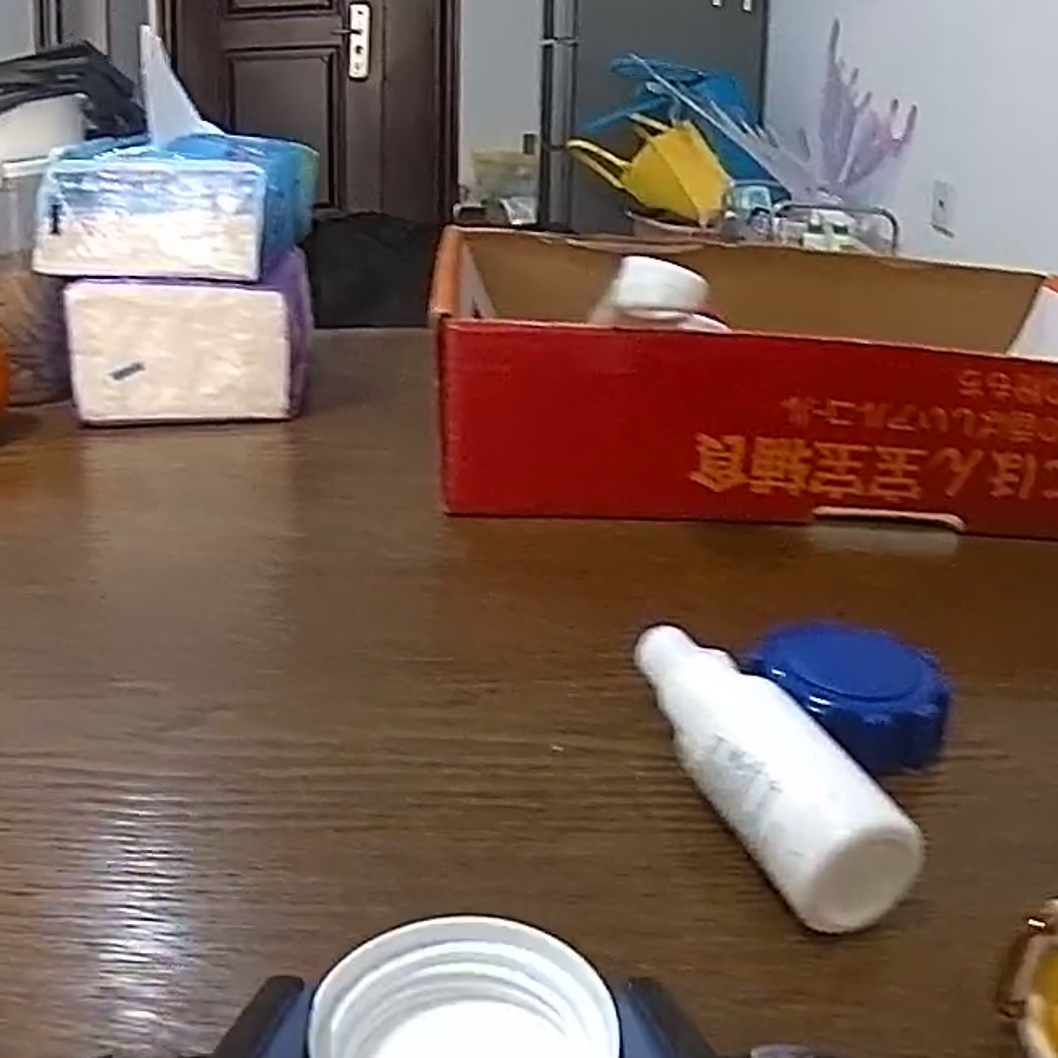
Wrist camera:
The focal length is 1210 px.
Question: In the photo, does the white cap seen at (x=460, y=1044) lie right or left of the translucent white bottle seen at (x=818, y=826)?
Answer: left

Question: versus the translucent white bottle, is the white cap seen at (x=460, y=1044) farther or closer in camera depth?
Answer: closer

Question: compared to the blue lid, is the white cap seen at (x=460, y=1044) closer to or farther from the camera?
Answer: closer

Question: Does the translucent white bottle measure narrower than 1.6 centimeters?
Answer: Nope

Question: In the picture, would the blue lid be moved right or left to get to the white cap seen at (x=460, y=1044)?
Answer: left

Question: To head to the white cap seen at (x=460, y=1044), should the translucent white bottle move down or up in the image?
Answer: down

